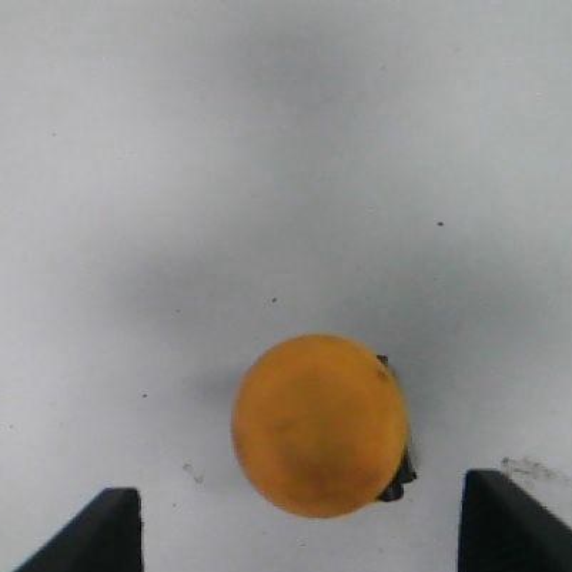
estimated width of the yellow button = 3.9cm.
